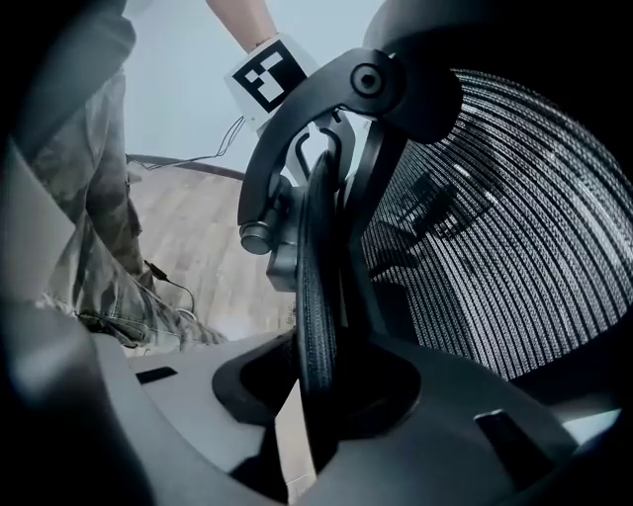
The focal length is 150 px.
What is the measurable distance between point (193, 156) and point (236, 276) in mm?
1499

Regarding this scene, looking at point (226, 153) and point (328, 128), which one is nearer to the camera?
point (328, 128)

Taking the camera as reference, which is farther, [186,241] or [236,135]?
[236,135]

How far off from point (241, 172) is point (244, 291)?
132.6 centimetres

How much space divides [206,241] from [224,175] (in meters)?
0.948

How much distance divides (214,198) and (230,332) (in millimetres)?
1210

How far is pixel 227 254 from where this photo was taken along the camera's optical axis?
1.015 meters

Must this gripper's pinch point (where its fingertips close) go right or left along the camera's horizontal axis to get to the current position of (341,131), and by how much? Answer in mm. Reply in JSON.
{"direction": "right", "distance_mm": 38}

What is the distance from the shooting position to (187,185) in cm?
117.8

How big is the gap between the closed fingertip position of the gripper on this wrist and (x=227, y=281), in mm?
1019

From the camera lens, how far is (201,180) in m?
1.286

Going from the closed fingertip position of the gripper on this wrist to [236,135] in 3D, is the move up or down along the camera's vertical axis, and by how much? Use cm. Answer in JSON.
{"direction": "up", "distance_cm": 120.0}

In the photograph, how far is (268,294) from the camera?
39.25 inches

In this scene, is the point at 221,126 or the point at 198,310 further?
the point at 221,126

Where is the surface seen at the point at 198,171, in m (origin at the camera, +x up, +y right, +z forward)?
(0.914, -1.373, 1.328)

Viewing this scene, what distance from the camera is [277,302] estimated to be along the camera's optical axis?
3.247 feet

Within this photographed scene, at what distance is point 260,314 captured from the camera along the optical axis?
2.941 ft

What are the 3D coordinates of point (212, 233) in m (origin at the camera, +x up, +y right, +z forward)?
(0.135, -0.838, 1.041)

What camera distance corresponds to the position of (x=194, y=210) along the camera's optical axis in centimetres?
106.9

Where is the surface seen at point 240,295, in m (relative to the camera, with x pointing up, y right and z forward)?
(-0.295, -0.510, 0.907)

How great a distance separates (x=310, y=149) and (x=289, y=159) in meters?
1.476

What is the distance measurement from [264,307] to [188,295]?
50.4 cm

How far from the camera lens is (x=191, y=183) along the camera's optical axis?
47.72 inches

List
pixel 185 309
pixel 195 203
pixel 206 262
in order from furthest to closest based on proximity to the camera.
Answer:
pixel 195 203 > pixel 206 262 > pixel 185 309

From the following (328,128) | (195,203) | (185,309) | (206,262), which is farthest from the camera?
(195,203)

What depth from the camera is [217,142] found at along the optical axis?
3.838ft

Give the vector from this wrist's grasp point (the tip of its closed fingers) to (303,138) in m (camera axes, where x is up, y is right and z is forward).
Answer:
(0.195, -0.011, 0.056)
